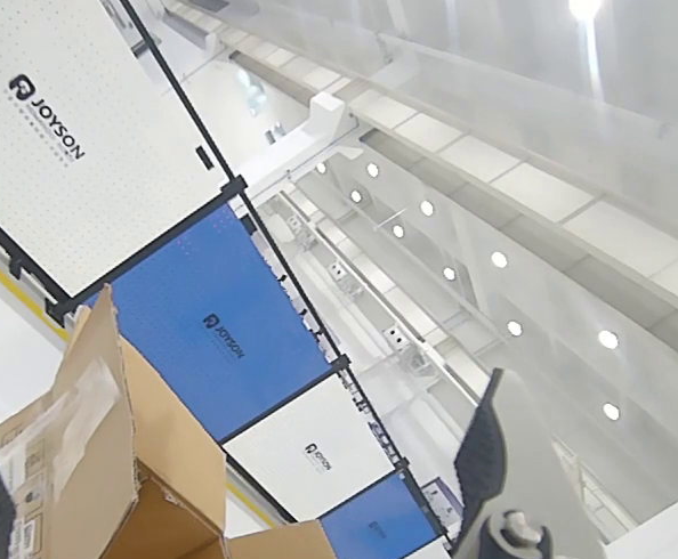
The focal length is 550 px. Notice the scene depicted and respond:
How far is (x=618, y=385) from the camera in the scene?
7478mm

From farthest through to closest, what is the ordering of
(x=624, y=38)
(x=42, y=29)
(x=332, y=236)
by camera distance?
(x=332, y=236), (x=624, y=38), (x=42, y=29)

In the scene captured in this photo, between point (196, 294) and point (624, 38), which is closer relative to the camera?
point (196, 294)

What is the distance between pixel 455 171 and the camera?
8.36 metres

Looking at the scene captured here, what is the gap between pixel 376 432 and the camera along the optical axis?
4150 mm

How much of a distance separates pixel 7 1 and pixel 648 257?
648.3 centimetres

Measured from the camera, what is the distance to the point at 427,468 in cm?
648.6

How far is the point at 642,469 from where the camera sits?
23.756 feet

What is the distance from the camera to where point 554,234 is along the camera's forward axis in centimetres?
754.3

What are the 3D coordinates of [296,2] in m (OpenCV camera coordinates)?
(-0.678, -4.239, 8.860)

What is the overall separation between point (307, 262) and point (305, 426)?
4531 mm

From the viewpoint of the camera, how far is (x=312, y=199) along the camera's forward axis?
892.0 cm

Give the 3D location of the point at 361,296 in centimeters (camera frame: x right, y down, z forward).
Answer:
(31.1, 24.0, 798.8)

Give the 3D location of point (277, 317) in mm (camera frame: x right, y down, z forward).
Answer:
(-348, 221, 3227)

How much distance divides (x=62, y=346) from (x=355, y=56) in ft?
24.21

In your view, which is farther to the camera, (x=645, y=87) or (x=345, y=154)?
(x=345, y=154)

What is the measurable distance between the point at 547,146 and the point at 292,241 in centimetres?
341.9

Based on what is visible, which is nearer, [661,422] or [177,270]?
[177,270]

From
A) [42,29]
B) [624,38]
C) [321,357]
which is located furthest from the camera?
[624,38]

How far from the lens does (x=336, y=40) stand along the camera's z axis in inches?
347.06

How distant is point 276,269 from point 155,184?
87.2 cm

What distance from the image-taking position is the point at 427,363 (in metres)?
7.49

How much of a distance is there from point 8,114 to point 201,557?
2.21 m
